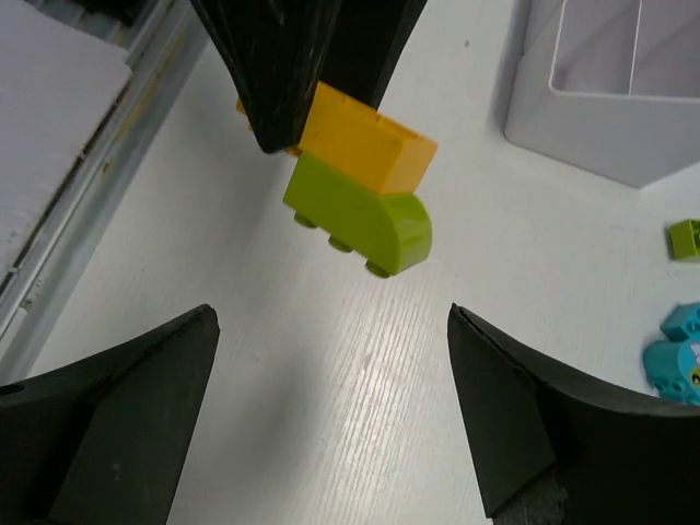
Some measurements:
From this photo, how wide is the yellow brick at column 377, row 152?
About 0.8 inches

Tell me how long the yellow brick at column 377, row 152 is, end to end.
About 1.7 inches

Give an estimate of the distance between the yellow brick at column 377, row 152 and the chunky lime plastic brick at column 387, row 229.
About 0.9 inches

what is distance of the chunky lime plastic brick at column 387, row 229 to the camera
About 5.2 inches

